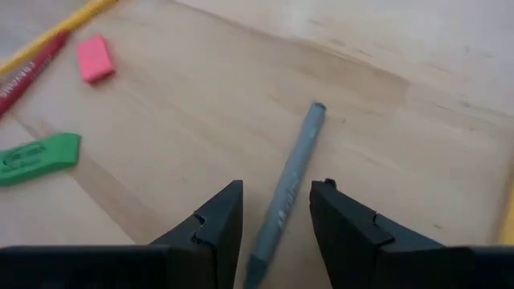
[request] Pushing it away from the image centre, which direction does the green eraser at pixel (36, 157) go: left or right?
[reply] Left.
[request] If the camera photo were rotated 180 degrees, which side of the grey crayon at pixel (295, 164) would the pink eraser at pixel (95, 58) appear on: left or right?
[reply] Right.
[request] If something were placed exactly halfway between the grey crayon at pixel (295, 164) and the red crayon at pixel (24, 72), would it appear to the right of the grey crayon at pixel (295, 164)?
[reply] No.
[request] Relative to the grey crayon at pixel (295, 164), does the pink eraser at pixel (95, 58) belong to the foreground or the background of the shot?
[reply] The background.
